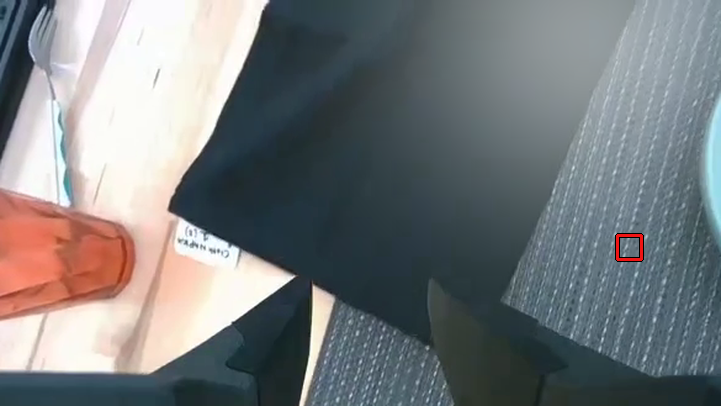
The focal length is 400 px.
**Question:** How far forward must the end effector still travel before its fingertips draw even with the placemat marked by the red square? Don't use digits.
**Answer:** eleven centimetres

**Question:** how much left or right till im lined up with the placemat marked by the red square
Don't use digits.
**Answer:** right by fifteen centimetres

